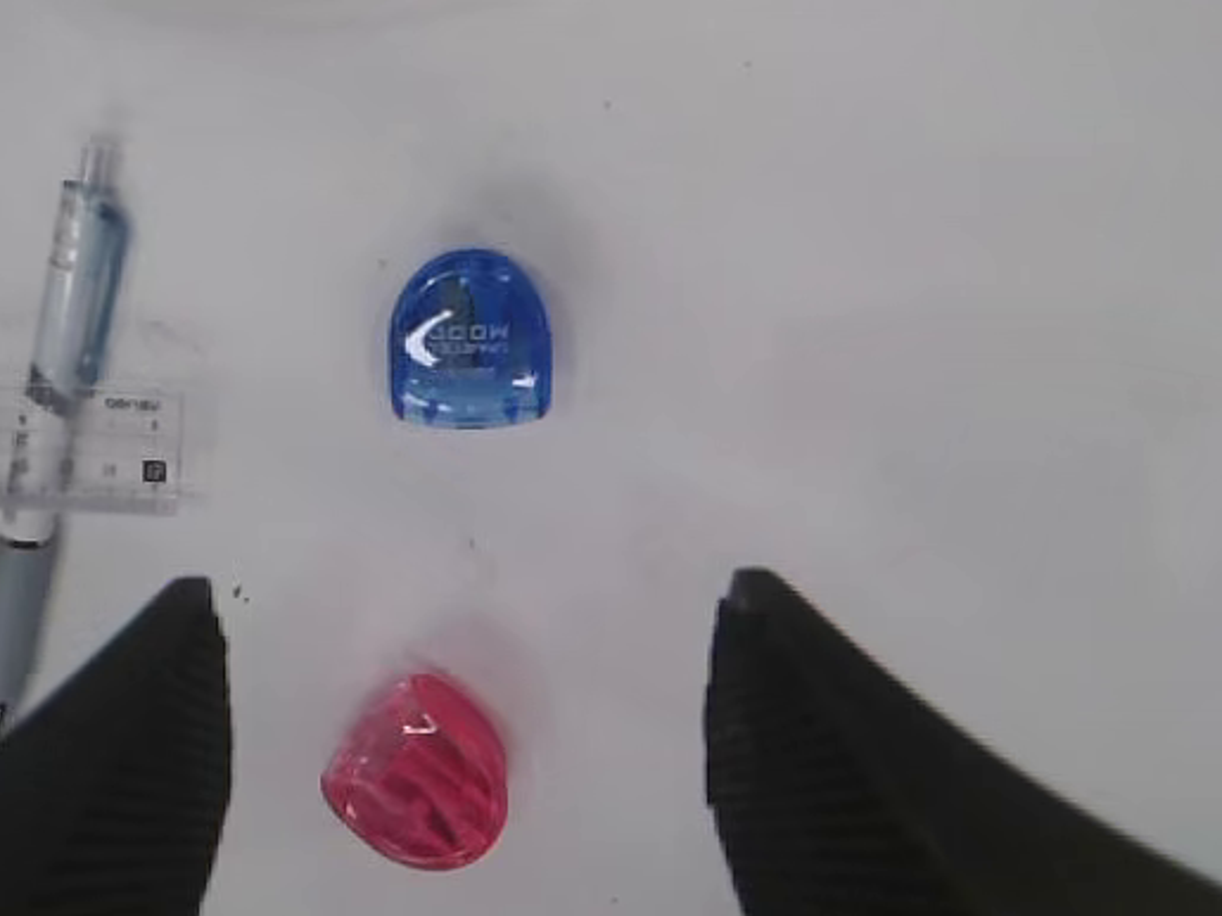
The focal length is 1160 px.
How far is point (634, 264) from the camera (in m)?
0.271
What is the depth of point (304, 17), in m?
0.265
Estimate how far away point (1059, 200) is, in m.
0.267
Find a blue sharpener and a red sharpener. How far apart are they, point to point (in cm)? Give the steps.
Blue sharpener: at (471, 340), depth ~ 25.4 cm
Red sharpener: at (421, 767), depth ~ 26.9 cm
Offset in the image plane ~ 9.9 cm
Depth offset = 26.9 - 25.4 = 1.5 cm
Straight-line distance = sqrt(offset in the image plane**2 + depth offset**2) = sqrt(9.9**2 + 1.5**2) = 10.0 cm
